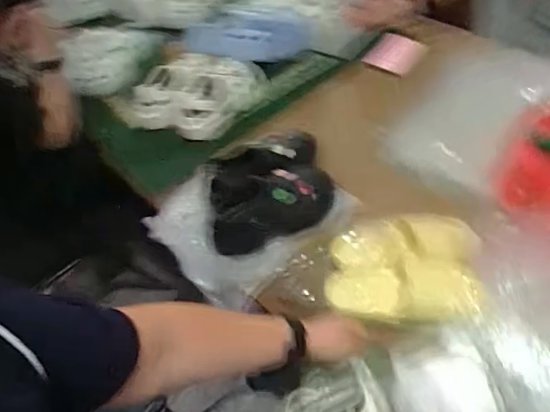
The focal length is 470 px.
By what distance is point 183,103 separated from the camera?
1.102m

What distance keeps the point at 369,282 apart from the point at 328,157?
467 mm

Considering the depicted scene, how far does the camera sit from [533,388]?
0.663 metres

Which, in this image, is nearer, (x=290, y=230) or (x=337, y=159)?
(x=290, y=230)

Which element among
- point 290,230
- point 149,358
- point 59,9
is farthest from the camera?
point 59,9

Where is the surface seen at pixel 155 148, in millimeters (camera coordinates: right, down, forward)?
(-289, -138, 1133)

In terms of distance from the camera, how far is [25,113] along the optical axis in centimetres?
105.9

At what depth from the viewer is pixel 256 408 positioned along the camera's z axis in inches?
50.35

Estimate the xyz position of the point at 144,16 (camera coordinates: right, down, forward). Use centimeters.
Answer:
(-39.9, -58.1, 143.5)

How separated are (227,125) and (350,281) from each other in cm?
53.8

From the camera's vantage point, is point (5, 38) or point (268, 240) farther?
point (5, 38)

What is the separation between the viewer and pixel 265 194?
91.7 cm

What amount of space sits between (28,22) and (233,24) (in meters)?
0.513

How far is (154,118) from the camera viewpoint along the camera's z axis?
112.9 centimetres

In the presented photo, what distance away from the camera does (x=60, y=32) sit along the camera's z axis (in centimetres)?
128.2

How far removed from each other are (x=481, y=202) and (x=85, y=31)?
3.651 ft

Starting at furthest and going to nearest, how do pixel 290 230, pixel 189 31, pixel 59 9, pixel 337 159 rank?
pixel 59 9
pixel 189 31
pixel 337 159
pixel 290 230

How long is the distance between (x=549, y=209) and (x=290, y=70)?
2.306 ft

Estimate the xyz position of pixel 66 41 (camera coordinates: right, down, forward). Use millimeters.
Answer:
(-557, -440, 1250)

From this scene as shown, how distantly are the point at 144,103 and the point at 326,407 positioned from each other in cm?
81.6

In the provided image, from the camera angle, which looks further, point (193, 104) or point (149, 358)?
point (193, 104)

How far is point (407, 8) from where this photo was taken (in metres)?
1.310

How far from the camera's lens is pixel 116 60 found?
1.294 metres
